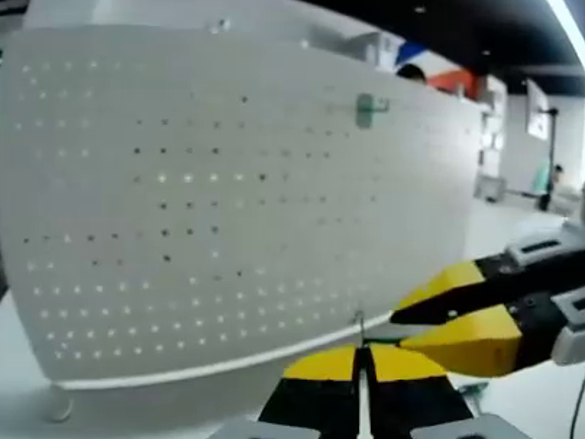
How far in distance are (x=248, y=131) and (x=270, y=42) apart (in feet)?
0.311

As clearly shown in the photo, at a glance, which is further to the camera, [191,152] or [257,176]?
[257,176]

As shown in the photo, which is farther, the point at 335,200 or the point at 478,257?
the point at 478,257

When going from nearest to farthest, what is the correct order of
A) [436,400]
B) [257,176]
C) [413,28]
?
[436,400] → [257,176] → [413,28]

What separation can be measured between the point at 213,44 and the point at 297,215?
0.203 metres

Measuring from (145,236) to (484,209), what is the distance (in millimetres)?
1718

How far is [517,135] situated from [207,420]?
5371 millimetres

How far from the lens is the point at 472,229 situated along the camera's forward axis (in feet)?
3.390

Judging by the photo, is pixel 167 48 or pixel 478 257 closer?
pixel 167 48

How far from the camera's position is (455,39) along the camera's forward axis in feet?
10.055

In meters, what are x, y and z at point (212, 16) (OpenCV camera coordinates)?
(-0.818, -1.756, 2.267)

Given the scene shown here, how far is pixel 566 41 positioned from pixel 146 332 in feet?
15.677

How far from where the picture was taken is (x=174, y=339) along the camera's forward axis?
307 mm

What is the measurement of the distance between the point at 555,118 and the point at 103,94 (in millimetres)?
2523

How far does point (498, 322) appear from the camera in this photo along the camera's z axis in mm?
95

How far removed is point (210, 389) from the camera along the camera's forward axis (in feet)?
1.010

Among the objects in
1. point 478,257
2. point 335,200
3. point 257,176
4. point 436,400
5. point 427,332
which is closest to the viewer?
point 436,400

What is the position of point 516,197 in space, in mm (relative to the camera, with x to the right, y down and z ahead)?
(1564, -138, 1759)

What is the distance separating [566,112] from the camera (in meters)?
3.417

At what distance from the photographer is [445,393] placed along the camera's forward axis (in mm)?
63

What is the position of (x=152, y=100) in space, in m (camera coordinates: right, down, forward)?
(-0.132, -0.102, 0.246)

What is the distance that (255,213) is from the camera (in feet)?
1.053

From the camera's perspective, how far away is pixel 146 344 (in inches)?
11.53
